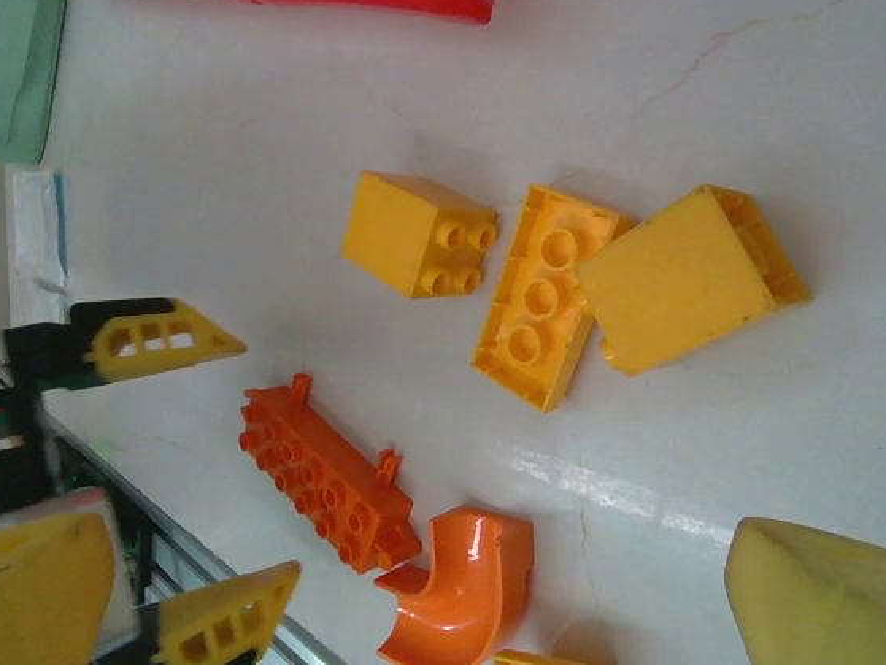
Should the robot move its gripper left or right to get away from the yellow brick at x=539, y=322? left
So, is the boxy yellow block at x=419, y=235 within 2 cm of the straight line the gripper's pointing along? yep
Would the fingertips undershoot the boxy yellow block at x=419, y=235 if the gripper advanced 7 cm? yep
